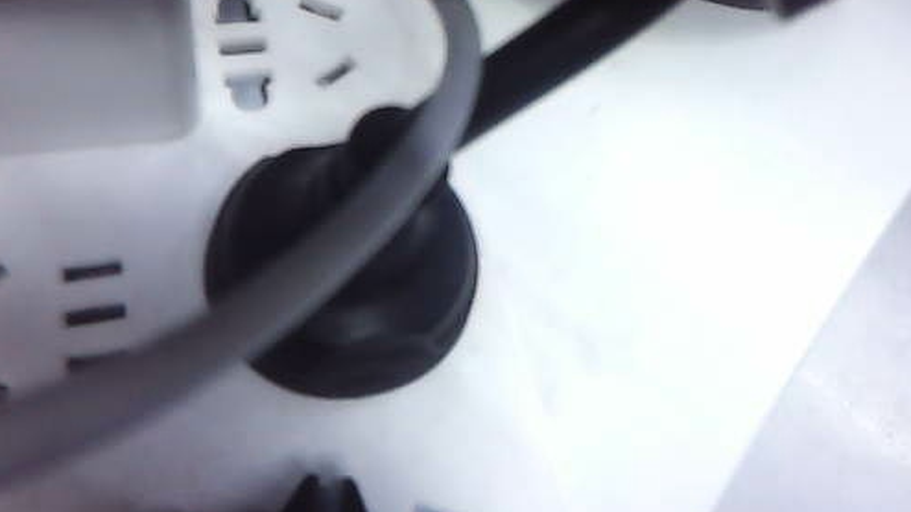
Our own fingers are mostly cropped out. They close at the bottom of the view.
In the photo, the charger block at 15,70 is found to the left of the gripper.
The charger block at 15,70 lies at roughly 4 inches from the camera.
